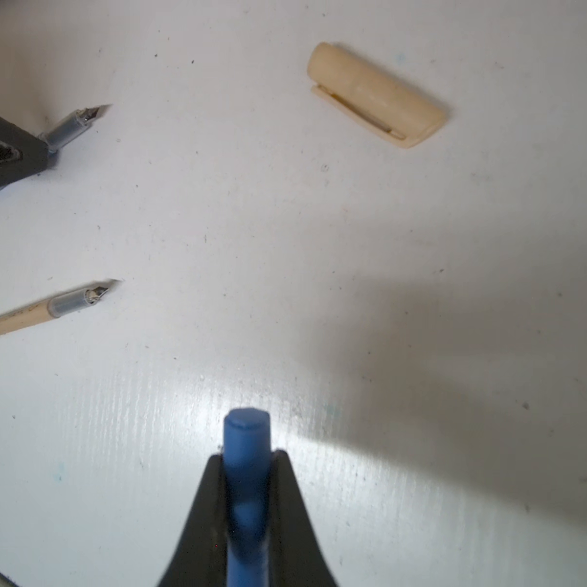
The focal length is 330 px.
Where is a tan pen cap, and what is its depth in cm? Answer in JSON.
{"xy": [385, 106], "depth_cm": 12.7}
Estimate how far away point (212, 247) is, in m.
0.162
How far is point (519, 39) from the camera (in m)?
0.118
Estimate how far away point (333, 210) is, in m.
0.141
